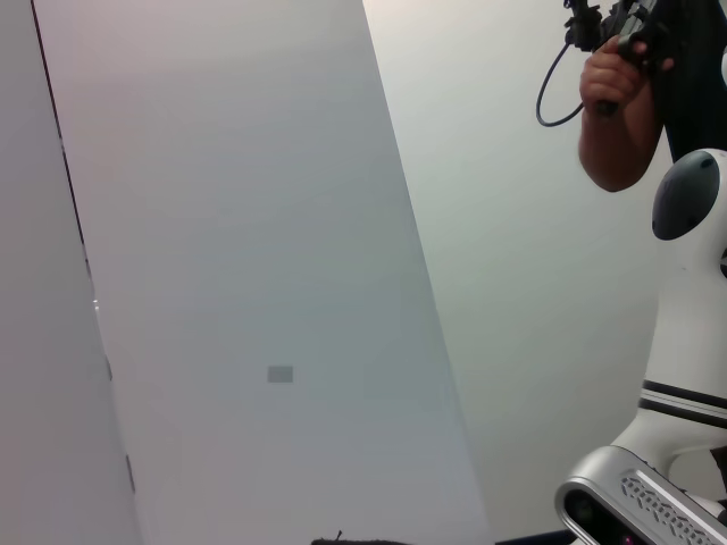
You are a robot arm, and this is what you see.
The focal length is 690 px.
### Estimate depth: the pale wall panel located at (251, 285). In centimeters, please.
About 83.5 cm.

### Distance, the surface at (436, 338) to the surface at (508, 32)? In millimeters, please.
About 1192 mm.

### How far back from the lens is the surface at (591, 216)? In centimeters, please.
About 173.3 cm.

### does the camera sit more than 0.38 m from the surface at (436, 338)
Yes.

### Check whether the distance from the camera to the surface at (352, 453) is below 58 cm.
No.

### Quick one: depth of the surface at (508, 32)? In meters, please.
About 1.759 m.

